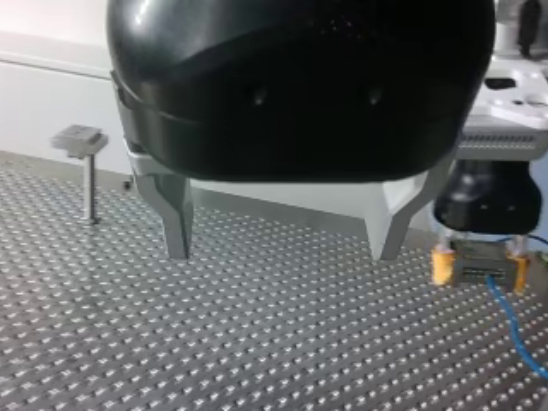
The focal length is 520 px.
Q1. how wide the grey connector block at column 83, row 141 is, in inches?
A1. 2.1

Q2. From where this photo was taken, how far away is the grey connector block at column 83, row 141, in inches?
A2. 19.9

